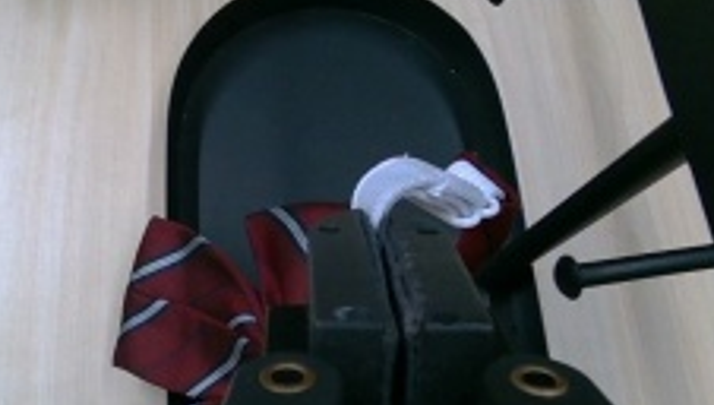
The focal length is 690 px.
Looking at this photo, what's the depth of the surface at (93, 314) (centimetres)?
about 29.4 cm
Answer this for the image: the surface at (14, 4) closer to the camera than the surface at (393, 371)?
no
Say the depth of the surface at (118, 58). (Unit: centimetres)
about 33.6 cm
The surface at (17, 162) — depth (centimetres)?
about 31.1 cm
